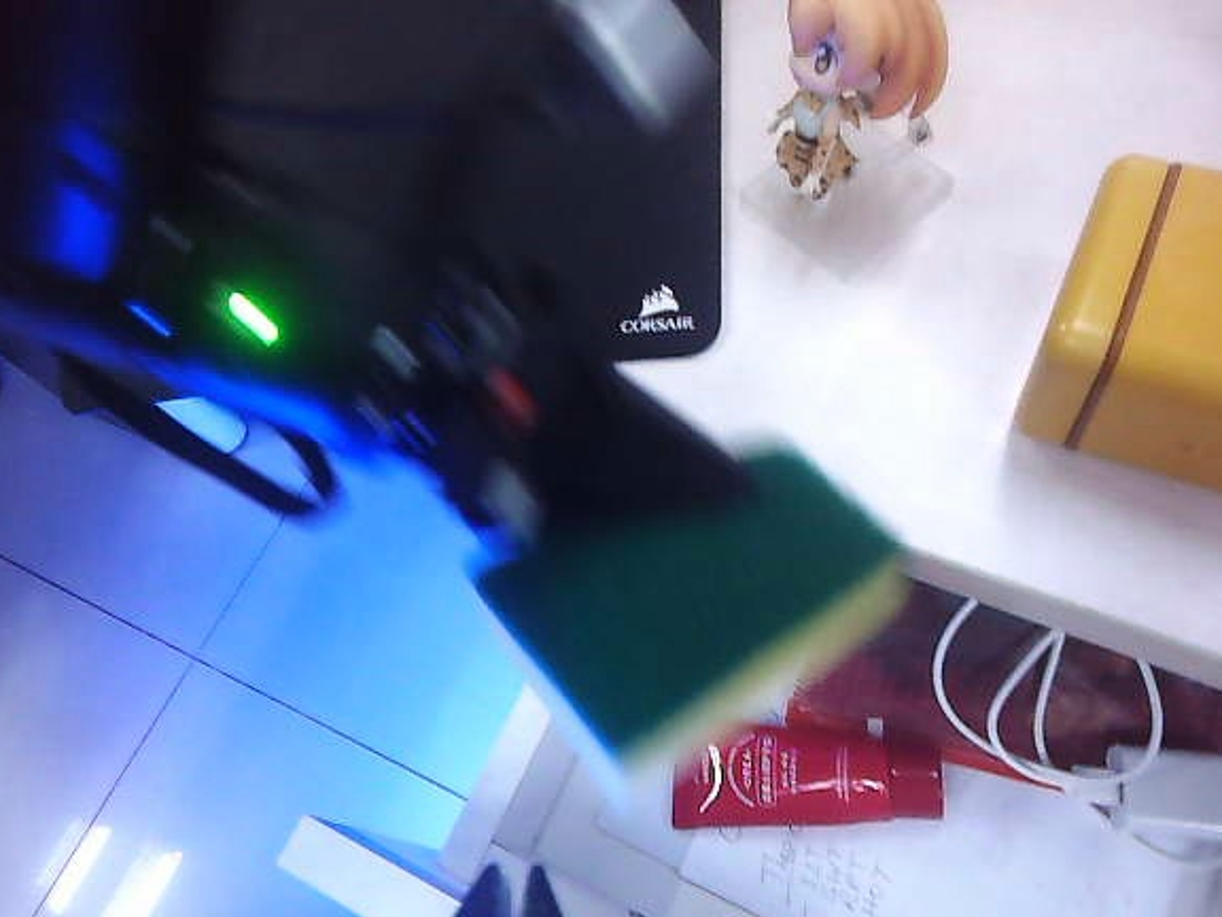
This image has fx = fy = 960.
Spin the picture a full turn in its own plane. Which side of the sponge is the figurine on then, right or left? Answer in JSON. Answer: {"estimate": "right"}
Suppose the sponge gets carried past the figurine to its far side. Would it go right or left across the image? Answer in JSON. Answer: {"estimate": "right"}
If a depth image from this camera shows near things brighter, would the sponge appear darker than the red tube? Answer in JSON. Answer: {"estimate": "no"}
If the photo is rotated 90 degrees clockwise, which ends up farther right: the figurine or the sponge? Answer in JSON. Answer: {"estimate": "the figurine"}
